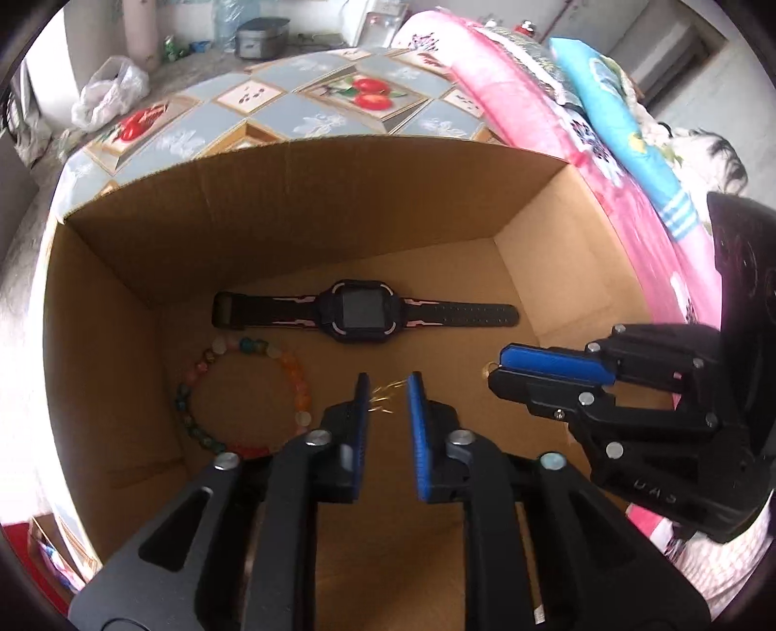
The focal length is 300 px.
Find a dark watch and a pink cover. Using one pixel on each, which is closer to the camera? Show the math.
Dark watch: pixel (354, 309), depth ~ 18.7 cm
Pink cover: pixel (521, 114), depth ~ 35.9 cm
Depths: 18.7 < 35.9
Closer to the camera: dark watch
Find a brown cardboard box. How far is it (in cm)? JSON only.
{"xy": [435, 218], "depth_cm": 19.7}
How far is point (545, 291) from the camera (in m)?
0.220
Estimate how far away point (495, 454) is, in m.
0.071
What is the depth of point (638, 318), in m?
0.144
